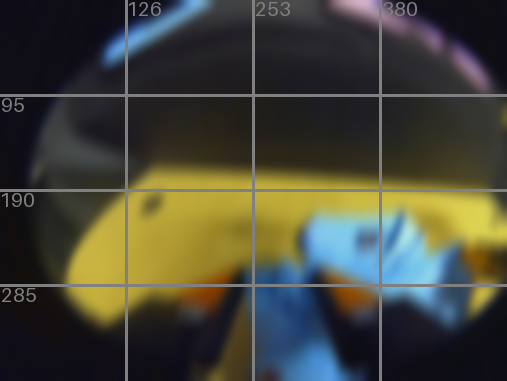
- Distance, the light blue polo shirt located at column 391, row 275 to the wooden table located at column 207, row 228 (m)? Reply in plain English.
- The wooden table located at column 207, row 228 lies at a distance from the light blue polo shirt located at column 391, row 275 of about 0.242 meters.
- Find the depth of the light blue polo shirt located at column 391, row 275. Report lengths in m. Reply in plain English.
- From where the picture was taken, the light blue polo shirt located at column 391, row 275 is about 0.108 meters away.
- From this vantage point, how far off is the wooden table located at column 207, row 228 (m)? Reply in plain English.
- Along the camera's viewing axis, the wooden table located at column 207, row 228 is 0.229 meters out.
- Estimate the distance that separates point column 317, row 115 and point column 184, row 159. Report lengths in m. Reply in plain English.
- The distance separating point column 317, row 115 and point column 184, row 159 is roughly 0.274 meters.
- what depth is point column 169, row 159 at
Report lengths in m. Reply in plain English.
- Along the camera's viewing axis, point column 169, row 159 is 0.345 meters out.
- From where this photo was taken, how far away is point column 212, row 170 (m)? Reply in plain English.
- From the viewpoint of this photo, point column 212, row 170 is 0.352 meters away.
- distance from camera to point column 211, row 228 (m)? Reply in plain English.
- Along the camera's viewing axis, point column 211, row 228 is 0.228 meters out.
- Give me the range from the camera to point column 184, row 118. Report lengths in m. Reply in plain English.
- In this image, the depth of point column 184, row 118 is roughly 0.239 meters.
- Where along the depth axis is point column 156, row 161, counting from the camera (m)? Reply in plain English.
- In camera coordinates, point column 156, row 161 has a depth of 0.359 meters.
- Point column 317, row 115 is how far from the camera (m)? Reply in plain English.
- The distance from the camera to point column 317, row 115 is 0.189 meters.
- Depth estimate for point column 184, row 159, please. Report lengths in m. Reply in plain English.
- The distance between the lens and point column 184, row 159 is 0.335 meters.
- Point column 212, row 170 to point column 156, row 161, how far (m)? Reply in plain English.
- The real-world distance between point column 212, row 170 and point column 156, row 161 is approximately 0.155 meters.
